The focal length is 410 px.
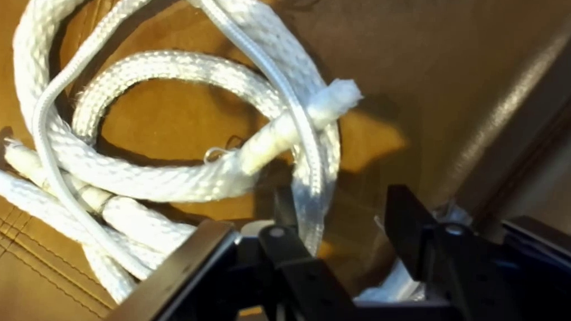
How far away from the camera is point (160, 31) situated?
0.664 feet

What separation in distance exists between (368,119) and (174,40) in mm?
102

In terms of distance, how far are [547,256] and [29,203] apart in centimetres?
22.6

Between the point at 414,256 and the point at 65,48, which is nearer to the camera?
the point at 414,256

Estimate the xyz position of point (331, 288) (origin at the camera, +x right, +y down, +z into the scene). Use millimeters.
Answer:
(11, 30, 96)

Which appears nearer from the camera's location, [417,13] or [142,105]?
[417,13]

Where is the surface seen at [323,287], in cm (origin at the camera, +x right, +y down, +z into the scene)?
(0.9, 3.0, 9.7)

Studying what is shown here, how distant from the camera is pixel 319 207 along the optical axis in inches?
6.35

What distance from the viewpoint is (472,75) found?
0.572ft

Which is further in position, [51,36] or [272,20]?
[51,36]

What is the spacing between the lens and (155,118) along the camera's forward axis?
214mm

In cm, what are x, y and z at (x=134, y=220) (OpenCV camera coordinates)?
(-7.7, 3.0, 20.5)

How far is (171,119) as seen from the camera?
0.21 metres

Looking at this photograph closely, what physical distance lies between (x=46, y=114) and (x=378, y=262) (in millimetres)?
184

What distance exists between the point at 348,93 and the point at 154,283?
0.10 meters

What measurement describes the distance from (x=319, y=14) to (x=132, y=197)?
0.13 meters

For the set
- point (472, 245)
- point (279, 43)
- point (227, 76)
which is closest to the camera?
point (472, 245)

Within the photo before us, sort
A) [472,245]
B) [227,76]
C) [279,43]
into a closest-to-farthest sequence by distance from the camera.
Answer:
[472,245]
[279,43]
[227,76]

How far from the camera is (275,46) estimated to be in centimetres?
16.8

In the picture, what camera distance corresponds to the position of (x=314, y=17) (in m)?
0.18

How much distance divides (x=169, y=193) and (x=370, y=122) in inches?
3.99

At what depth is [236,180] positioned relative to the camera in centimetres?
18.8

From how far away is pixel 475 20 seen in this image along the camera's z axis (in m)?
0.17
